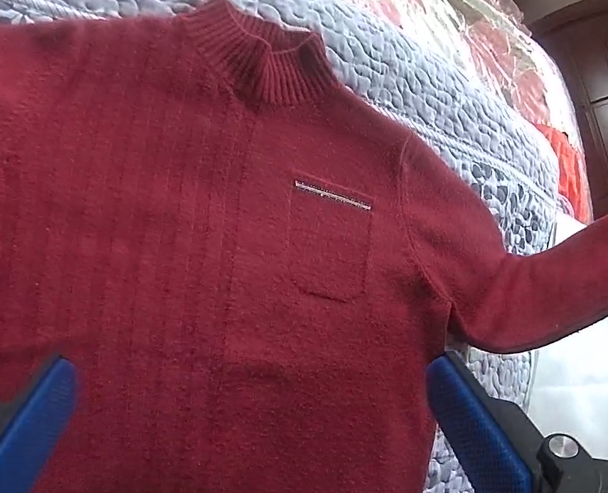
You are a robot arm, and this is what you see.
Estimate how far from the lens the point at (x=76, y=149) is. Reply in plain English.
I'd estimate 301 millimeters.
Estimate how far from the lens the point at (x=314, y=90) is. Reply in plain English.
I'd estimate 412 millimeters.
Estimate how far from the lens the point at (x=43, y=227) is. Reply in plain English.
I'd estimate 276 millimeters.
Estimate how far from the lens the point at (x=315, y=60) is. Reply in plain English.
I'd estimate 405 millimeters.
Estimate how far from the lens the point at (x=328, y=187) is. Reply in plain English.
I'd estimate 420 millimeters.
